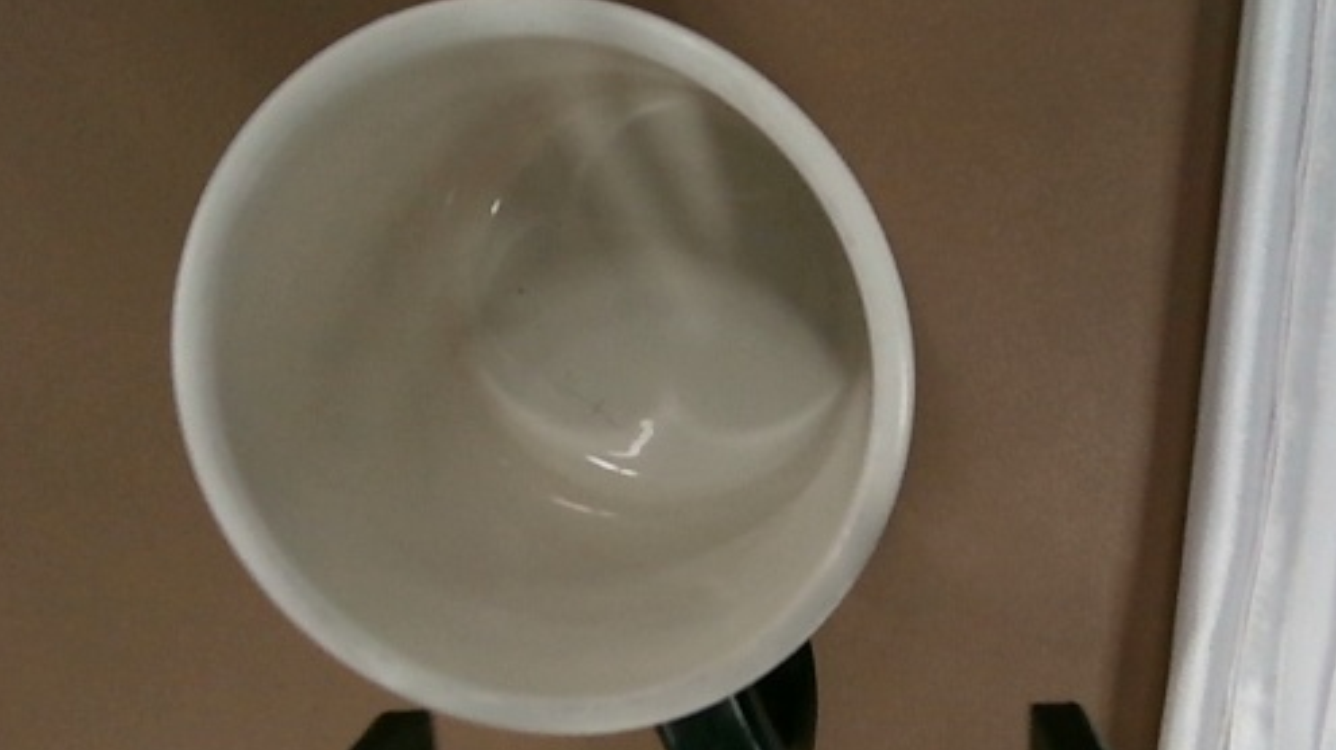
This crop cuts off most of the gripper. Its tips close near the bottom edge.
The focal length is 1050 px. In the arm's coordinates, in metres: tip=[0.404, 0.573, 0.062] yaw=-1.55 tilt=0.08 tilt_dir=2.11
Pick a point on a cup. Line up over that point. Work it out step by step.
Cup: at (543, 338)
Going straight down, the gripper lands at: (736, 724)
Offset right in the image ~ -0.043 m
Offset up in the image ~ 0.054 m
Image right, in the arm's axes = (cos(yaw), sin(yaw)) = (cos(-1.55), sin(-1.55)) = (0.021, -1.000)
Image up, in the arm's axes = (-sin(yaw), cos(yaw)) = (1.000, 0.021)
Move = offset right * image right + offset up * image up = -0.043 * (0.021, -1.000) + 0.054 * (1.000, 0.021) = (0.053, 0.044) m
New position = tip + move = (0.404, 0.573) + (0.053, 0.044) = (0.457, 0.617) m
Distance to move = sqrt(0.053**2 + 0.044**2) = 0.069 m
Already lined up (within 0.02 m)? 0.069 >= 0.02, so no
